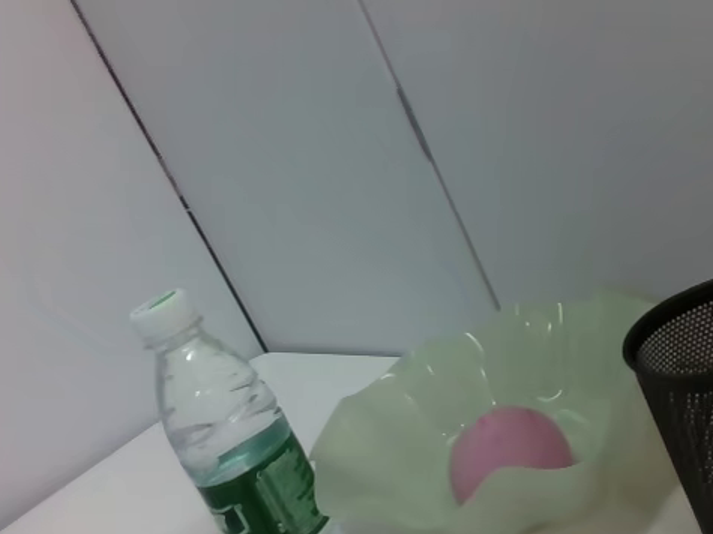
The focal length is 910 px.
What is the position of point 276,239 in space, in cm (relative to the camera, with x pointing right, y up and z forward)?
(-7.2, 2.5, 82.9)

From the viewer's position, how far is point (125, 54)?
86.5 centimetres

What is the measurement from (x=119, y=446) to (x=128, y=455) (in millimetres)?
39

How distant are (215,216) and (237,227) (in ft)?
0.121

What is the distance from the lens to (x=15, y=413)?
837 mm

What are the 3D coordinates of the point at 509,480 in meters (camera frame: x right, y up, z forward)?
(0.068, -0.095, 0.401)

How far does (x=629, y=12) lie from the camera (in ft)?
1.446

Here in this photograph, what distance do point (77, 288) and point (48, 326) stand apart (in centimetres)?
4.3

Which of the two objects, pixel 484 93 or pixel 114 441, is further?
pixel 114 441

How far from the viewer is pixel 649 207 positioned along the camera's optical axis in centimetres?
49.1

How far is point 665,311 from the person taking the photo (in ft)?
1.233

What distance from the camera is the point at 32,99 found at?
2.811 ft

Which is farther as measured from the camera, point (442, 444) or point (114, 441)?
point (114, 441)

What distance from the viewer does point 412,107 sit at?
59.6 cm

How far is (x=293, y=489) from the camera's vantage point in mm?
485

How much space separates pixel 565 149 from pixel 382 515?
22.9 cm

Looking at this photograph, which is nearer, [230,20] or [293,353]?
[230,20]

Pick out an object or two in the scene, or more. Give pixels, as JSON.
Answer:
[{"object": "water bottle", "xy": [239, 461]}]
